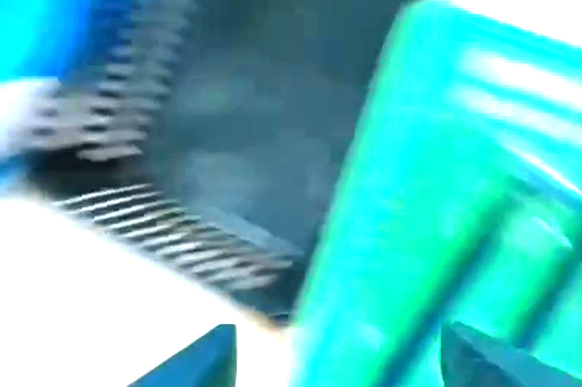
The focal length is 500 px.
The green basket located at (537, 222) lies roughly 11 cm from the fingertips.
